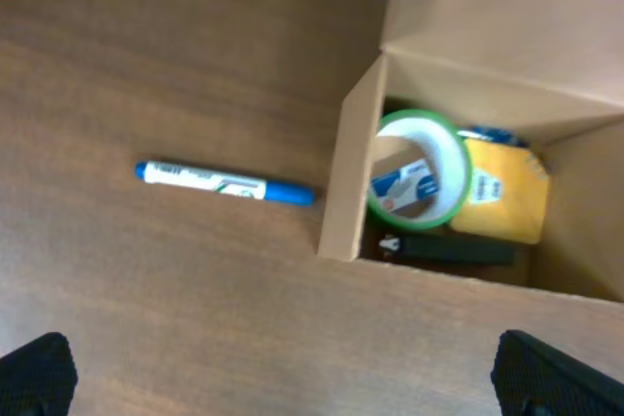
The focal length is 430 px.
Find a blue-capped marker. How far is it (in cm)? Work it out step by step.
Position in the image: (158, 172)
Endpoints: (135, 169), (314, 196)
Apparent span = √((314 - 135)² + (196 - 169)²) = 181 px
Actual span ≈ 14.0 cm
Depth = focal length · actual span / apparent span = 430 · 14.0 / 181 = 33.3 cm
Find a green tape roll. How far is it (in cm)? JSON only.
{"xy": [418, 126], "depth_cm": 33.3}
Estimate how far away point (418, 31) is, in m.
0.270
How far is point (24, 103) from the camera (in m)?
0.338
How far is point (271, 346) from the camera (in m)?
0.344
